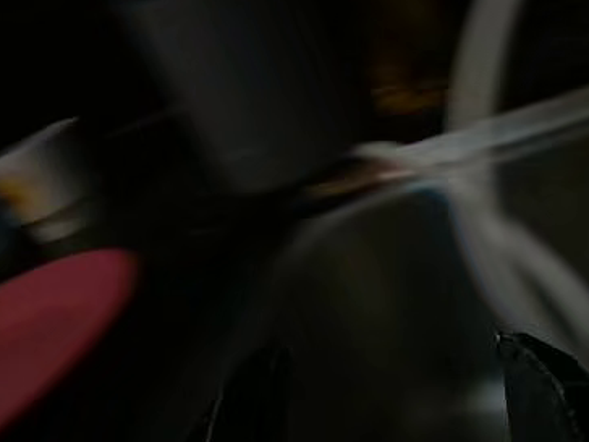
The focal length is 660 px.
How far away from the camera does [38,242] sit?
608 mm

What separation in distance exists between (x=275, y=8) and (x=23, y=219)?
1.059 feet

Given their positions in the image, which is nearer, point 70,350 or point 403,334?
point 70,350

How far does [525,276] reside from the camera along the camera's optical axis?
1.298 ft

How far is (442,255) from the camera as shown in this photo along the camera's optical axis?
16.39 inches

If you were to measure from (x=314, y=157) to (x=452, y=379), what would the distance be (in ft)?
0.60

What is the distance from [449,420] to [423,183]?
0.550 feet

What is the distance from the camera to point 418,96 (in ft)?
1.45

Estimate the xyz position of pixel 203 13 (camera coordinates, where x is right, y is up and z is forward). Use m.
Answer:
(-0.053, 0.121, 0.392)

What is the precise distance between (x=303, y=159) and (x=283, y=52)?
0.220 feet

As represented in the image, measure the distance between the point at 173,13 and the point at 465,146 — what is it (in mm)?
191

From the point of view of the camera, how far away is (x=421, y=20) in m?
0.43

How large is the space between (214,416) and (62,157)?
1.735ft

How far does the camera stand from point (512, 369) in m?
0.10

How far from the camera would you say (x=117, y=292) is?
364mm

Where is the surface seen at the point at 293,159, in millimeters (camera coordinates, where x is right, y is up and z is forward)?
(0, 40, 425)

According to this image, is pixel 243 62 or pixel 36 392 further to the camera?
pixel 243 62

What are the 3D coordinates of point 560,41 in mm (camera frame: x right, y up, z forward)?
(172, 117, 416)

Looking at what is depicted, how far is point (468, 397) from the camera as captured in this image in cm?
44.5

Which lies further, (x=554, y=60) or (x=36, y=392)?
(x=554, y=60)

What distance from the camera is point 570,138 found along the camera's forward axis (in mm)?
375
